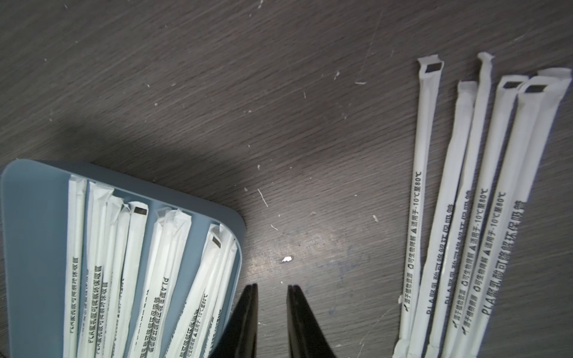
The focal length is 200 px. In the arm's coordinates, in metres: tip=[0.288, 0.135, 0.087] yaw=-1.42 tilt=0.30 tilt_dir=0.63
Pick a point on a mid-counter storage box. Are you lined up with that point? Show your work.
Mid-counter storage box: pixel (42, 341)
Where the gripper would land: (293, 224)
Error right in the picture ≈ -0.240 m
Error up in the picture ≈ -0.113 m
Picture right, in the arm's axes = (cos(yaw), sin(yaw)) = (cos(-1.42), sin(-1.42)) = (0.150, -0.989)
Picture up, in the arm's axes = (-sin(yaw), cos(yaw)) = (0.989, 0.150)
Move = error right * picture right + error up * picture up = -0.240 * (0.150, -0.989) + (-0.113) * (0.989, 0.150) = (-0.148, 0.220) m
Target = tip + move = (0.288, 0.135) + (-0.148, 0.220) = (0.140, 0.355) m
Distance to move = sqrt((-0.148)^2 + 0.220^2) = 0.265 m
Lined up (within 0.02 m)? 0.265 >= 0.02, so no
